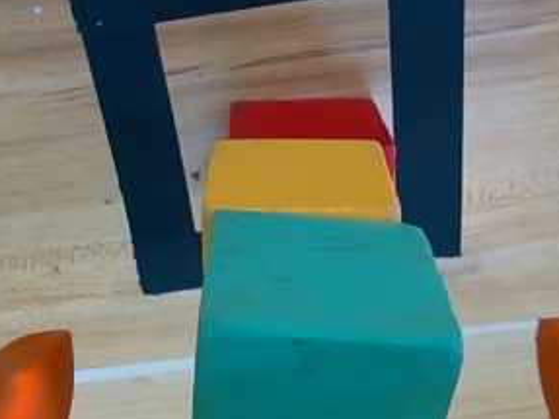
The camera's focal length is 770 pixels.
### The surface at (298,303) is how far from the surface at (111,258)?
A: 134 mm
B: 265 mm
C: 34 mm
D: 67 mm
A

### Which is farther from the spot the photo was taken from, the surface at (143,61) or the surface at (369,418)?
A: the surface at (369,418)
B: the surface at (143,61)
B

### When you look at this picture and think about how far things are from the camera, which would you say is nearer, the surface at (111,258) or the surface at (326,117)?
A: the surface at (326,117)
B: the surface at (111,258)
A

